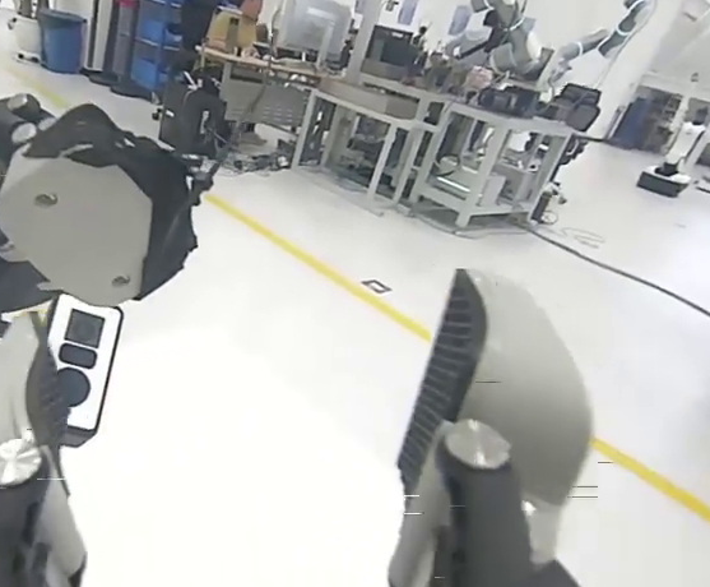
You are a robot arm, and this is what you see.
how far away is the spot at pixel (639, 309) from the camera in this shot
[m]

3.957 meters.

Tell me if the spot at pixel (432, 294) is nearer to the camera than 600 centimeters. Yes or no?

Yes.

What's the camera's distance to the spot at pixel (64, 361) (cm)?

23.4 centimeters.

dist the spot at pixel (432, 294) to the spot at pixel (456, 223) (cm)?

118.6 centimeters.

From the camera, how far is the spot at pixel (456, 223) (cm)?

413.7 centimeters.

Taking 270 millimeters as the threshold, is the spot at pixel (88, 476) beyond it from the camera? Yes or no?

Yes.

